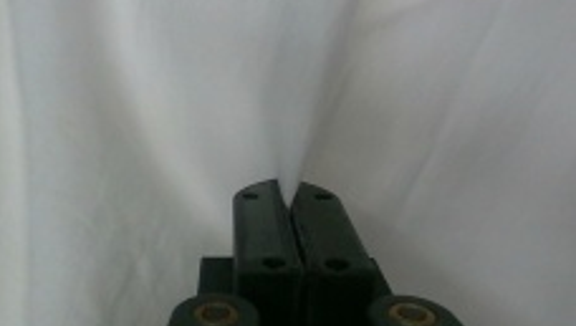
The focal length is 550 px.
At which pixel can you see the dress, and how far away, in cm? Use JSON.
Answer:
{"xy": [6, 92], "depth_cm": 16.8}

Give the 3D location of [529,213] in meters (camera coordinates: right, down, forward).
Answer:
(0.061, 0.013, 0.147)

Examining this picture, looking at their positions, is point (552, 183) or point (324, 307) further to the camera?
point (552, 183)

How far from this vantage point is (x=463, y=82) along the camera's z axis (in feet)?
0.528

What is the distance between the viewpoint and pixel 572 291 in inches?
5.36

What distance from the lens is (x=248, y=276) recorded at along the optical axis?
78mm

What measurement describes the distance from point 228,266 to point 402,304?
0.096ft

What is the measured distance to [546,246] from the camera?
0.141 meters

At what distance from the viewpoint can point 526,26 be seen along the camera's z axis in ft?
0.551

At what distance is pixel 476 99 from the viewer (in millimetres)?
159

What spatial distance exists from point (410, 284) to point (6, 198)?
12.0 cm

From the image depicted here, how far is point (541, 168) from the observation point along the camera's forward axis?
155 millimetres

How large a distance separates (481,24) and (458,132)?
3.6cm

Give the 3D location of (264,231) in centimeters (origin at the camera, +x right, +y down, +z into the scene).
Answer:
(-0.4, 1.1, 9.0)

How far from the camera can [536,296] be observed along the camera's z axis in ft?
0.443

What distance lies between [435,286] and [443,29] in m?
0.075
